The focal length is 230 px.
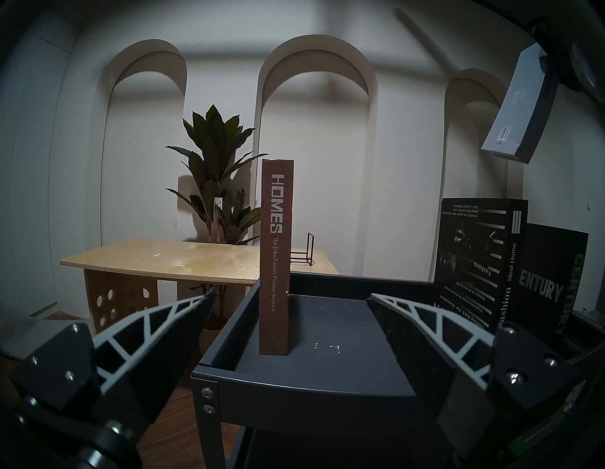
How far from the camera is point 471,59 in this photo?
1.384m

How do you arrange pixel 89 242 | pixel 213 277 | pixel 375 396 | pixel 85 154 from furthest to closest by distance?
pixel 89 242 > pixel 85 154 > pixel 213 277 > pixel 375 396

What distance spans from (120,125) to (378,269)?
224.6 centimetres

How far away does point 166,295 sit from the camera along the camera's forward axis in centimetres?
163.0

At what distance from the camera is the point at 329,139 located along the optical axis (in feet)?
5.381

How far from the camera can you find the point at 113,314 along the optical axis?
106.3cm

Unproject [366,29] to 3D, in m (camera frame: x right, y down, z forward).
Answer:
(0.484, -1.412, 1.367)

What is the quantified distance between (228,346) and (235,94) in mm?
1578

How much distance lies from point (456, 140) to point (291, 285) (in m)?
1.892

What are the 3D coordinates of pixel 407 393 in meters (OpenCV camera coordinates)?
(0.100, 0.146, 0.185)

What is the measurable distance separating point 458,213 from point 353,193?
4.441 ft

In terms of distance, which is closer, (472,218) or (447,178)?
(472,218)

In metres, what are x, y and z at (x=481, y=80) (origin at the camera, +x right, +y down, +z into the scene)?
(1.498, -1.242, 1.504)

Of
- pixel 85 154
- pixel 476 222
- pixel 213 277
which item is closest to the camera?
pixel 476 222

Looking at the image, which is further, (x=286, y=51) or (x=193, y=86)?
(x=286, y=51)

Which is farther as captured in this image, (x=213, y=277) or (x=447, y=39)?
(x=447, y=39)

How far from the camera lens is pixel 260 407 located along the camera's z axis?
194 millimetres

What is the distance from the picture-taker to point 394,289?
522 mm

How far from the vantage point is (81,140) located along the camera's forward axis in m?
1.407

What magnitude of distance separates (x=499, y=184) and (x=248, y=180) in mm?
2039

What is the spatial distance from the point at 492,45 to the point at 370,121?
134.5cm

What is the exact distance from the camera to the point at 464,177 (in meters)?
1.682

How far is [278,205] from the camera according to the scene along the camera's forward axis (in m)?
0.294
